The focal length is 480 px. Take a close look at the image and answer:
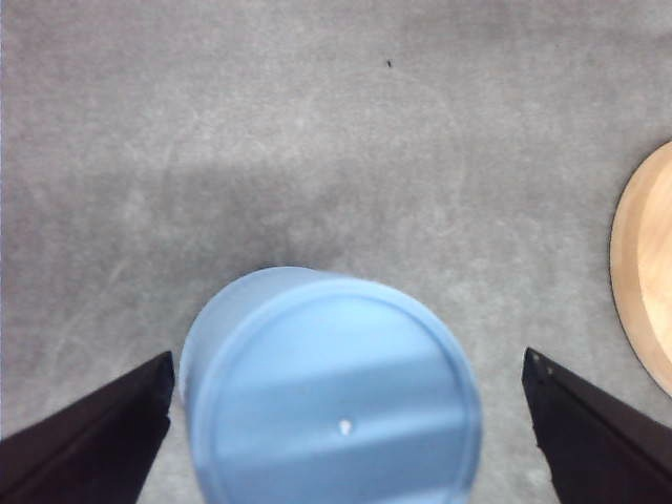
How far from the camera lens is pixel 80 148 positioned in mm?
192

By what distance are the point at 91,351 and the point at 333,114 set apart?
0.459 feet

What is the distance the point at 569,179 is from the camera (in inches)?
9.49

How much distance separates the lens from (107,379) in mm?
183

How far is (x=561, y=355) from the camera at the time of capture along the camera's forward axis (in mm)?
226

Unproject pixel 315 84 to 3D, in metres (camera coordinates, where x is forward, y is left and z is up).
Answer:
(0.218, 0.016, 0.076)

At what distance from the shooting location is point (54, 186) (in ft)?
0.618

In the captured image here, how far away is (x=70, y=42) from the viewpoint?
197 mm

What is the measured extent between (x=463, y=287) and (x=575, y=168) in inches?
3.47

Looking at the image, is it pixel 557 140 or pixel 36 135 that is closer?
pixel 36 135

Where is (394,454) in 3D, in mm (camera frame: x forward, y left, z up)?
(92, -9, -39)

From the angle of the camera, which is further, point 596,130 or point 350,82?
point 596,130

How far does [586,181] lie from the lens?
0.797 feet

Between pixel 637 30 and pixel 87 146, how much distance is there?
28.6 cm

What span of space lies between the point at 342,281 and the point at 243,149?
0.426 ft

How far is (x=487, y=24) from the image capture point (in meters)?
0.243

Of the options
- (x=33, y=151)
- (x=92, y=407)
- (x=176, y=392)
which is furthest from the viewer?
(x=33, y=151)

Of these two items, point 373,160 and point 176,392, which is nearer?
point 176,392

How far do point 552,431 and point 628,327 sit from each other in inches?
6.21

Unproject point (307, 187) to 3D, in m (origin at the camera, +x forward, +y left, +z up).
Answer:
(0.211, 0.019, 0.028)

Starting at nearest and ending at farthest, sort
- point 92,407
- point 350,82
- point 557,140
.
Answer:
1. point 92,407
2. point 350,82
3. point 557,140

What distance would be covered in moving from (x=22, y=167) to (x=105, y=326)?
70 millimetres

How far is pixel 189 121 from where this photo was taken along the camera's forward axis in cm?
20.4
